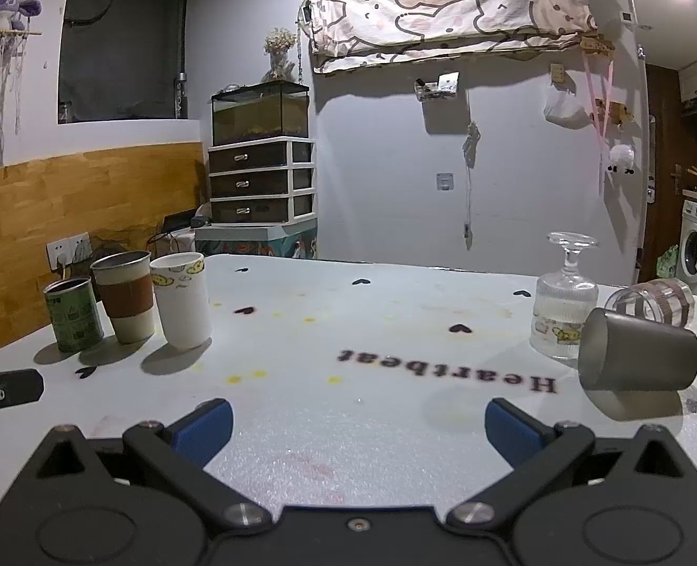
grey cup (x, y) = (635, 358)
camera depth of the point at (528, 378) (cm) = 32.0
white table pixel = (380, 318)
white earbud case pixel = no white earbud case in view
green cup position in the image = (73, 314)
